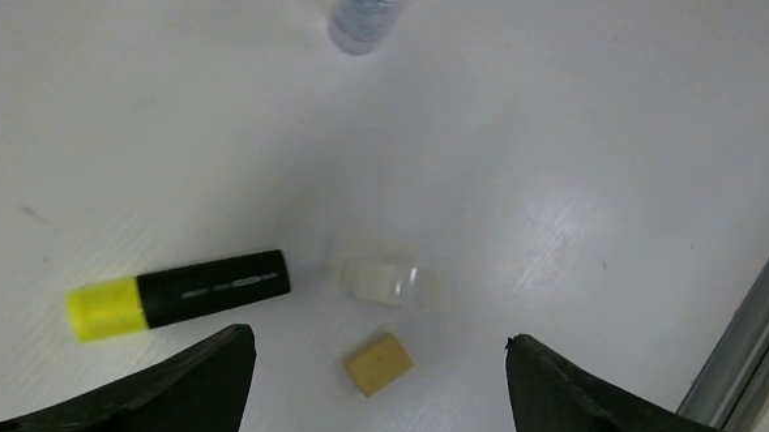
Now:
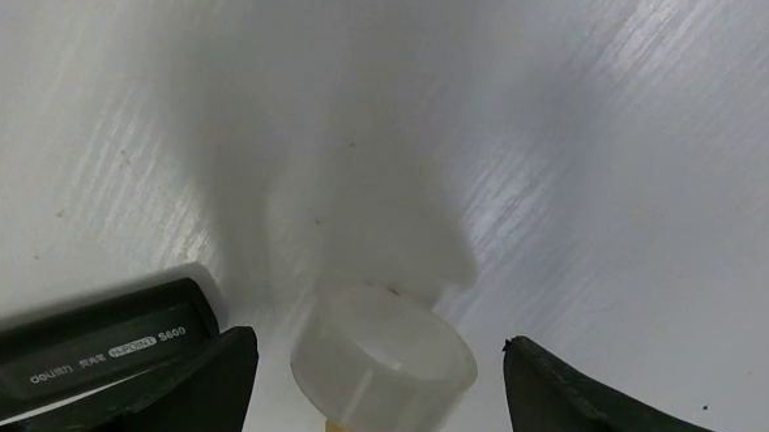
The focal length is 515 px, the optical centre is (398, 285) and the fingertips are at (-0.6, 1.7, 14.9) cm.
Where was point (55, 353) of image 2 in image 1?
[200, 280]
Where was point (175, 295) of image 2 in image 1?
[271, 258]
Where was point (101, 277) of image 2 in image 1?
[228, 248]
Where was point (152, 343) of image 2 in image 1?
[257, 280]
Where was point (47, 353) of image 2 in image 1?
[195, 280]
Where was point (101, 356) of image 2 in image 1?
[227, 285]
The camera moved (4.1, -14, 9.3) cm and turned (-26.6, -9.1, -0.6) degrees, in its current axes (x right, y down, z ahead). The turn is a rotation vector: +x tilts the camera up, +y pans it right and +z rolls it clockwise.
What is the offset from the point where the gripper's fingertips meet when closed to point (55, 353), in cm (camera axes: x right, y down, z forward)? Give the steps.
Match in image 1: (200, 280)
Lens distortion: small
Corrected for the turn = (200, 280) rotated by (26.6, 9.1, 0.6) degrees = (274, 25)
Parallax in y = 25 - 353 = -328 px
Pixels from centre = 25 - 285 = -260 px
Depth = (focal length · move down - pixels from centre · move ahead) / parallax = (515 · (-14) - (-260) · 9.3) / (-328) = (-7210 - (-2418)) / (-328) = -4792 / (-328) = 14.6 cm
Right of the camera ≈ -9.9 cm
Down from the camera ≈ 1.9 cm
Offset = (right, down, depth) - fingertips = (-9.9, 1.9, 14.6) - (-0.6, 1.7, 14.9) = (-9.3, 0.2, -0.3) cm
Between the fingers? no
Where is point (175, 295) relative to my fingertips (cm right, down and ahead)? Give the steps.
Match in image 1: (271, 258)
Lens distortion: small
Corrected for the turn = (271, 258) rotated by (26.6, 9.1, 0.6) degrees = (346, -4)
Parallax in y = -4 - 295 = -299 px
Pixels from centre = -4 - 285 = -289 px
Depth = (focal length · move down - pixels from centre · move ahead) / parallax = (515 · (-14) - (-289) · 9.3) / (-299) = (-7210 - (-2687.7)) / (-299) = -4522.3 / (-299) = 15.1 cm
Right of the camera = (x - centre x) · depth / focal length = (175 - 398) · 15.1 / 515 = -6.5 cm
Down from the camera = (y - centre y) · depth / focal length = (295 - 285) · 15.1 / 515 = 0.3 cm
Offset = (right, down, depth) - fingertips = (-6.5, 0.3, 15.1) - (-0.6, 1.7, 14.9) = (-5.9, -1.4, 0.2) cm
Between the fingers? no
